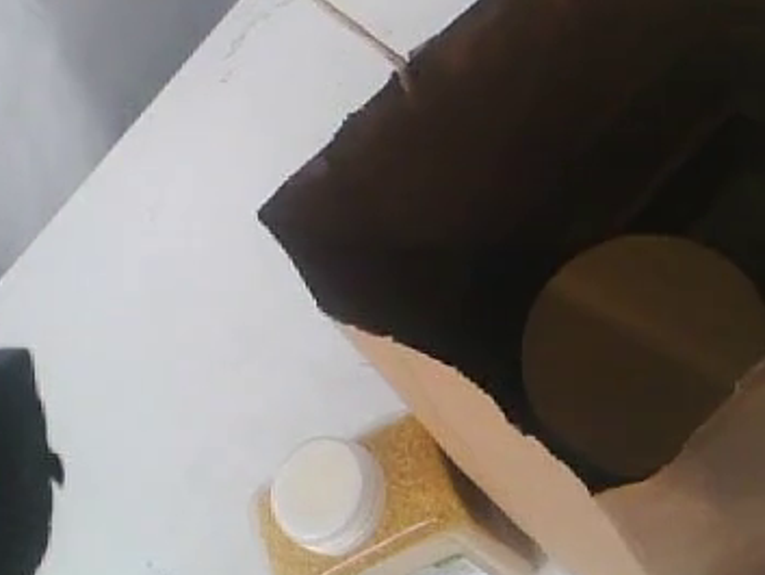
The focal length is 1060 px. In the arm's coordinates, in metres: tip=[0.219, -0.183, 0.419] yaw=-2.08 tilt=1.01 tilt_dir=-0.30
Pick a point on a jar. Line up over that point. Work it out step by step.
Jar: pixel (651, 356)
Spot straight below the gripper: below the image
Offset right in the image ~ -0.010 m
Offset up in the image ~ 0.118 m
Image right, in the arm's axes = (cos(yaw), sin(yaw)) = (cos(-2.08), sin(-2.08)) = (-0.487, -0.873)
Image up, in the arm's axes = (-sin(yaw), cos(yaw)) = (0.873, -0.487)
Move = offset right * image right + offset up * image up = -0.010 * (-0.487, -0.873) + 0.118 * (0.873, -0.487) = (0.108, -0.049) m
Target = tip + move = (0.219, -0.183) + (0.108, -0.049) = (0.327, -0.232) m
Distance to move = sqrt(0.108**2 + (-0.049)**2) = 0.119 m
Lined up already (within 0.02 m)? 0.119 >= 0.02, so no
